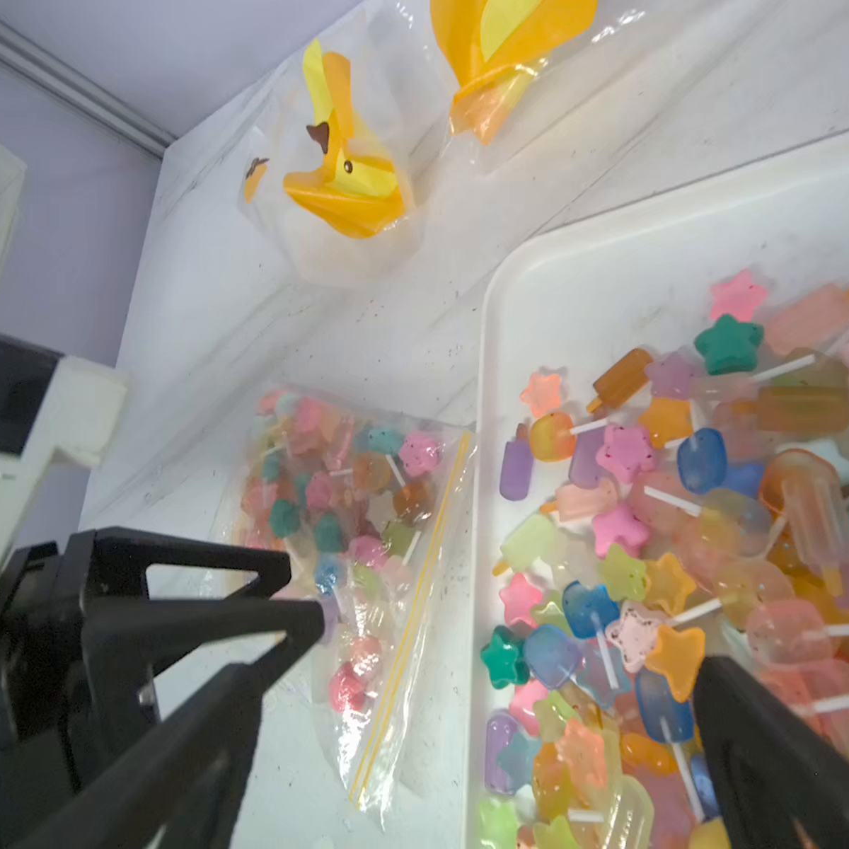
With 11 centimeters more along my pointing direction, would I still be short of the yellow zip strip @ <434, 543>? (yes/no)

yes

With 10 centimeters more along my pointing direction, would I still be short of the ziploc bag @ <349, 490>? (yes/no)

yes

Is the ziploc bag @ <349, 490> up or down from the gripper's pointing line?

down

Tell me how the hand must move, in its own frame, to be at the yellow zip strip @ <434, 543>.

2.0 centimeters to the left, 8.6 centimeters down, 13.9 centimeters forward

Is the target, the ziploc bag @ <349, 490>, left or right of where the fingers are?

left

